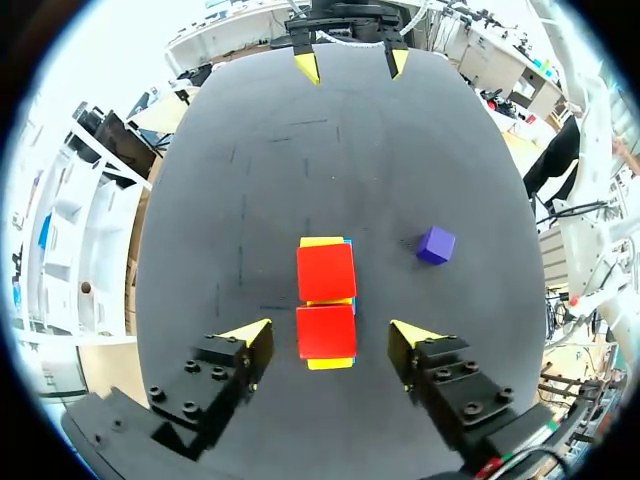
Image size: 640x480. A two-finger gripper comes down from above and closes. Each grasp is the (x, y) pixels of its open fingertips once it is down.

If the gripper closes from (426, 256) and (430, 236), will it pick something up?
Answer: No

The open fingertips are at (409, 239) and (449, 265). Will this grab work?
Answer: Yes

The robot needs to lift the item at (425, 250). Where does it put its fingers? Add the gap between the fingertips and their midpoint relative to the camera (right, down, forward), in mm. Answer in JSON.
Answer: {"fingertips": [[424, 271], [438, 226]], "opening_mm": 59, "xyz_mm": [120, 4, 224]}

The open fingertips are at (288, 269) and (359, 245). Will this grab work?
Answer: Yes

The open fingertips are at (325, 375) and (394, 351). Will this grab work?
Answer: No

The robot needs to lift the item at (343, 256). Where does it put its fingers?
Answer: [[288, 305], [368, 301]]

